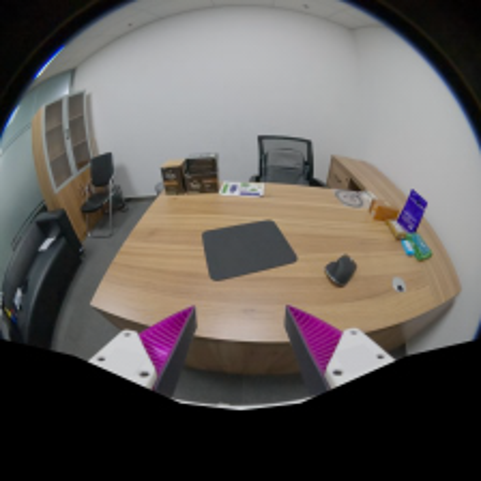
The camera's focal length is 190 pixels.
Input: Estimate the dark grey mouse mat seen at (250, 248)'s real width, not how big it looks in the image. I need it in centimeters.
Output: 24.8 cm
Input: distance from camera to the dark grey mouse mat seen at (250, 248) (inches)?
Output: 22.5 in
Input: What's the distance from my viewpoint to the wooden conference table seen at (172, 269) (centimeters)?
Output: 50.8 cm
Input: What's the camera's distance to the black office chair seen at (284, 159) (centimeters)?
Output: 118.7 cm
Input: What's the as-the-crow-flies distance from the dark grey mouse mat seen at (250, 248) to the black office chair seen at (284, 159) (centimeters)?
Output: 88.4 cm
